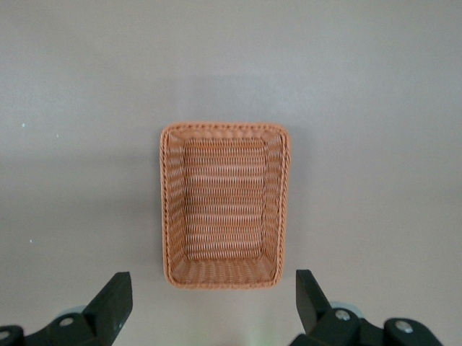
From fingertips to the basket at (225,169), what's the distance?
0.429 m
